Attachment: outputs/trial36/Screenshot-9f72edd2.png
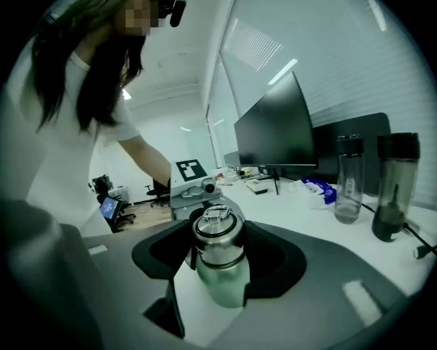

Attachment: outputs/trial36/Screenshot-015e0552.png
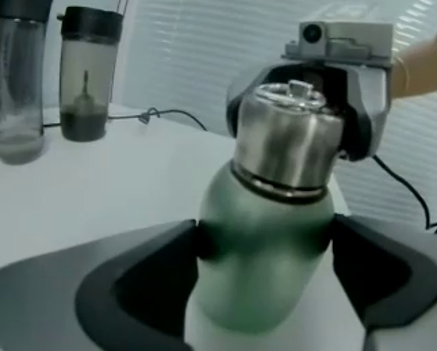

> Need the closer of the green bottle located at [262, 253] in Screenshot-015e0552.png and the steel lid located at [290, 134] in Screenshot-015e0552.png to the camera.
The steel lid.
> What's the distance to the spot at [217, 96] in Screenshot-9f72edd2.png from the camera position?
1.53 metres.
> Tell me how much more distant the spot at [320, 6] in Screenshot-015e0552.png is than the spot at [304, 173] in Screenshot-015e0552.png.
0.21 metres.
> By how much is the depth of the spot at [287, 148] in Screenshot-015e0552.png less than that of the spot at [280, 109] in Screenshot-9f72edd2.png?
0.27 metres.
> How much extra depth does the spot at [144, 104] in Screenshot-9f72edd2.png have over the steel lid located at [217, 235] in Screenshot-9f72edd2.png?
2.63 metres.
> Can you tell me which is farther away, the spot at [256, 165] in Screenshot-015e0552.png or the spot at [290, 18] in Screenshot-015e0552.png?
The spot at [290, 18] in Screenshot-015e0552.png.
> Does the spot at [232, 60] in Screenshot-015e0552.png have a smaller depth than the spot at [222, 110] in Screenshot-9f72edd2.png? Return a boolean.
True
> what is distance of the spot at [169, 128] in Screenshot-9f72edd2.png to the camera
2.94 metres.
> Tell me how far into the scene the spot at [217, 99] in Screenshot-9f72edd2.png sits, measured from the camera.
1.58 metres.
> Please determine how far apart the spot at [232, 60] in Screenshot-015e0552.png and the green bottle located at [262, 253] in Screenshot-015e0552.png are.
0.44 metres.
